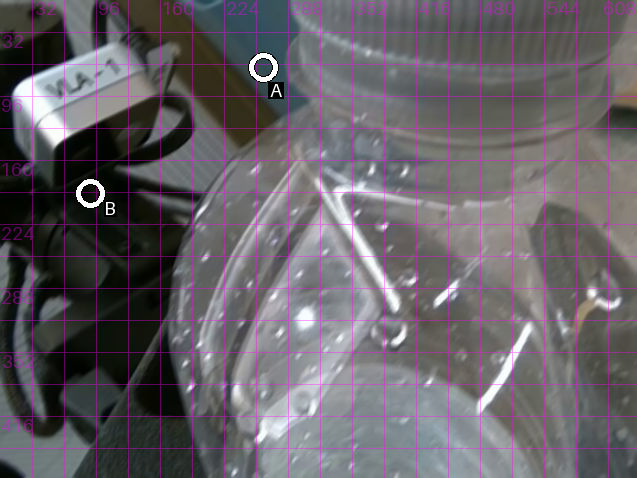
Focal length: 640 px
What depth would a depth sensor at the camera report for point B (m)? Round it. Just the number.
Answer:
0.29
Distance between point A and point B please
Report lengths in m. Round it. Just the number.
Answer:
0.26
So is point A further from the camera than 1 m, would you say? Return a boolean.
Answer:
false
